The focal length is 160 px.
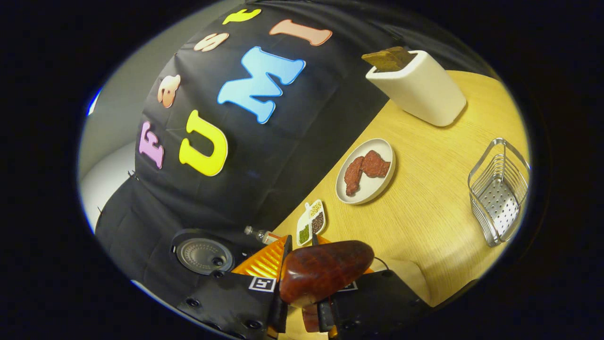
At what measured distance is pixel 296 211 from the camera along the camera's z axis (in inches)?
27.20

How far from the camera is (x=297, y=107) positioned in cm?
53.3

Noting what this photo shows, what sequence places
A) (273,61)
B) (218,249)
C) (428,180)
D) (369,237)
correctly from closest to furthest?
(428,180)
(369,237)
(218,249)
(273,61)

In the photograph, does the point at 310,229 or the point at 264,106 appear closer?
the point at 310,229

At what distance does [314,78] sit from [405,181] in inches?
20.33

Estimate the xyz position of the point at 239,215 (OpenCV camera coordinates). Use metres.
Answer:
(-0.354, 0.263, 0.747)

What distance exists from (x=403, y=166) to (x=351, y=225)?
19.8 cm

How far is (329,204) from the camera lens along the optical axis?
48.1cm

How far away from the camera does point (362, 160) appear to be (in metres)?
0.415

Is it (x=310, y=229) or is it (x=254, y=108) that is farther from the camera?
(x=254, y=108)

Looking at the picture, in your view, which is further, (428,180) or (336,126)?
(336,126)

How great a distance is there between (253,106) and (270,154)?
23.8 cm

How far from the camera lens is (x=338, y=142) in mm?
589

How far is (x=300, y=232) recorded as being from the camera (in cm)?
51.0

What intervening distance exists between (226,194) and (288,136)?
45.1 centimetres

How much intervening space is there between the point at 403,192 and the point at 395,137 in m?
0.194

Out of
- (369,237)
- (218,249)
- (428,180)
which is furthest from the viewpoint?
(218,249)

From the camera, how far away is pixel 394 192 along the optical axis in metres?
0.273

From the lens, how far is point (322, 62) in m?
0.445

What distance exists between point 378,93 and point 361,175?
1.374 ft

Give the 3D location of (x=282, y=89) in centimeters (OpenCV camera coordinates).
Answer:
(-8.2, -36.7, 50.2)

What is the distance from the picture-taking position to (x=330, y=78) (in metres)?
0.477

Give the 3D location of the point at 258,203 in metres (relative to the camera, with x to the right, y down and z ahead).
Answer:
(-0.226, 0.170, 0.720)
